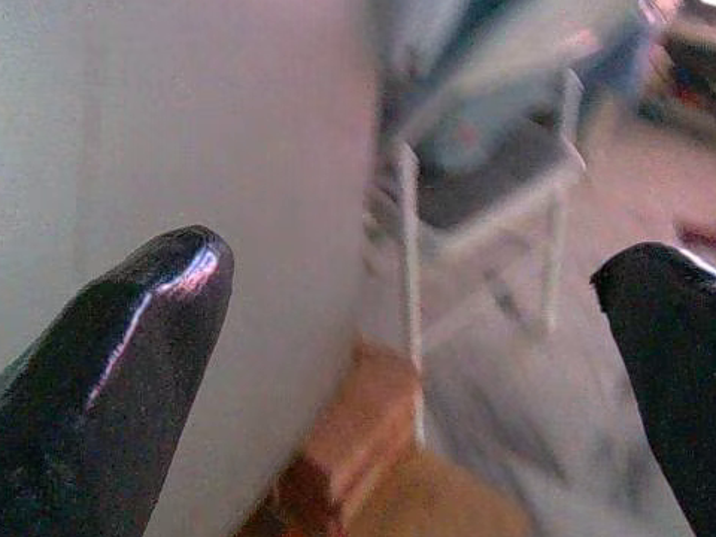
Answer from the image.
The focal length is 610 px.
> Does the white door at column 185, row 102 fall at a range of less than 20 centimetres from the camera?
No
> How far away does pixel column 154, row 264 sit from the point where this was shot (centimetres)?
8 centimetres
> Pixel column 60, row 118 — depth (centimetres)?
26 centimetres
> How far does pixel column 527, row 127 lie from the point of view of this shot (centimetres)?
97 centimetres
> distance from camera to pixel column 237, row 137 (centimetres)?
38 centimetres
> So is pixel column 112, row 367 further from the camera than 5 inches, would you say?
No
